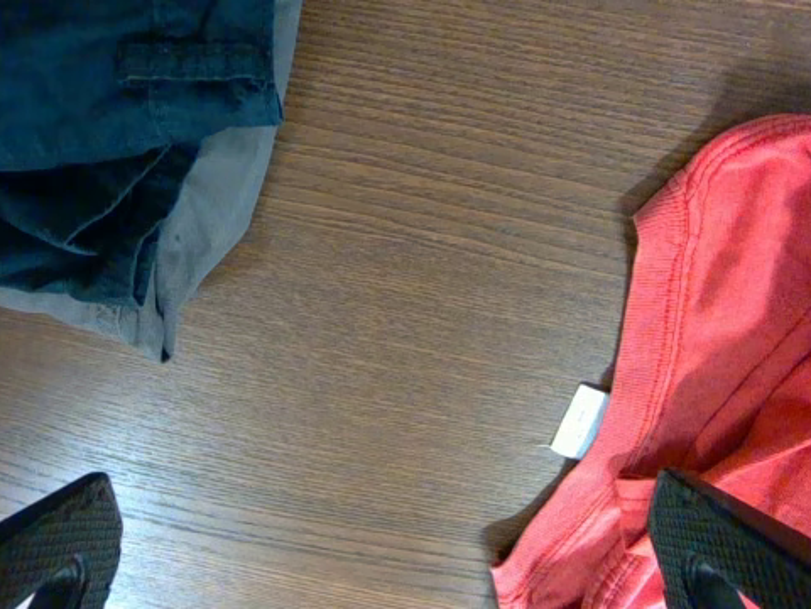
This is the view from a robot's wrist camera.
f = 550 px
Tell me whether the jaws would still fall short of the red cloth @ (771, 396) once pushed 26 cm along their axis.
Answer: no
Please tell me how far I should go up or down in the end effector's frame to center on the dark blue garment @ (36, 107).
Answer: 53 mm up
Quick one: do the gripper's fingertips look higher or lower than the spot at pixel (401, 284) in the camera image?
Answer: lower
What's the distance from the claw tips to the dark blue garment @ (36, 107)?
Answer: about 164 mm
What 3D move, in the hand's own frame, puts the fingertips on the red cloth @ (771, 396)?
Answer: 156 mm right; 58 mm down; 112 mm forward
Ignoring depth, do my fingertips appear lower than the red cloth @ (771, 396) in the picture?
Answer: yes
